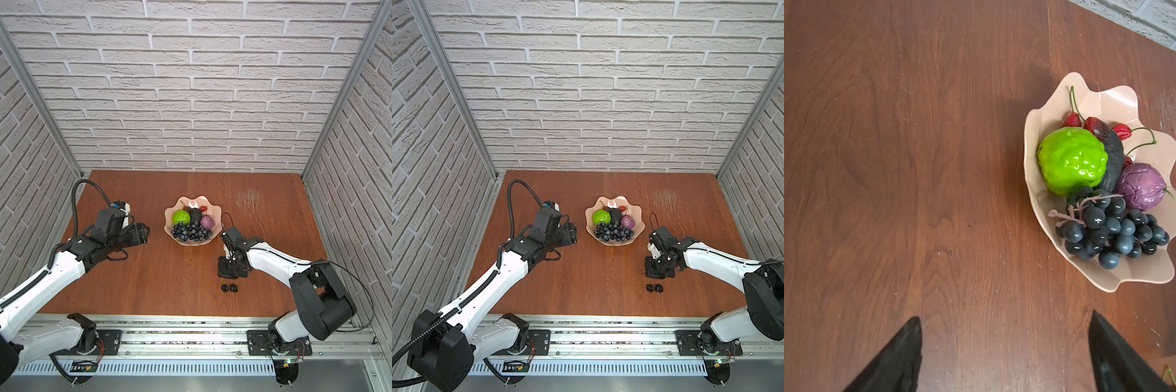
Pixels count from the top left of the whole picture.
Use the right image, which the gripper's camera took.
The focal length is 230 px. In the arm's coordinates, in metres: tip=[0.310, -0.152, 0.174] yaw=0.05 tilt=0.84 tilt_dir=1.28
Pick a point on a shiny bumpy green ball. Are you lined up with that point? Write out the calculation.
Shiny bumpy green ball: pixel (1072, 161)
Going straight down, the gripper lands at: (948, 293)
Offset right in the picture ~ 0.116 m
Offset up in the picture ~ 0.129 m
Picture right, in the arm's axes = (cos(yaw), sin(yaw)) = (cos(0.05), sin(0.05)) = (0.999, 0.050)
Picture up, in the arm's axes = (-sin(yaw), cos(yaw)) = (-0.050, 0.999)
Move = offset right * picture right + offset up * picture up = 0.116 * (0.999, 0.050) + 0.129 * (-0.050, 0.999) = (0.109, 0.135) m
Goal = tip + move = (0.310, -0.152) + (0.109, 0.135) = (0.419, -0.017) m
Distance to move = sqrt(0.109**2 + 0.135**2) = 0.174 m
Lined up (within 0.02 m)? 0.174 >= 0.02, so no
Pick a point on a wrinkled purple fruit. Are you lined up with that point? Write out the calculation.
Wrinkled purple fruit: pixel (1141, 187)
Going straight down, the gripper lands at: (948, 293)
Offset right in the picture ~ 0.221 m
Offset up in the picture ~ 0.115 m
Picture right, in the arm's axes = (cos(yaw), sin(yaw)) = (cos(0.05), sin(0.05)) = (0.999, 0.050)
Picture up, in the arm's axes = (-sin(yaw), cos(yaw)) = (-0.050, 0.999)
Move = offset right * picture right + offset up * picture up = 0.221 * (0.999, 0.050) + 0.115 * (-0.050, 0.999) = (0.215, 0.126) m
Goal = tip + move = (0.310, -0.152) + (0.215, 0.126) = (0.525, -0.026) m
Distance to move = sqrt(0.215**2 + 0.126**2) = 0.249 m
Lined up (within 0.02 m)? 0.249 >= 0.02, so no
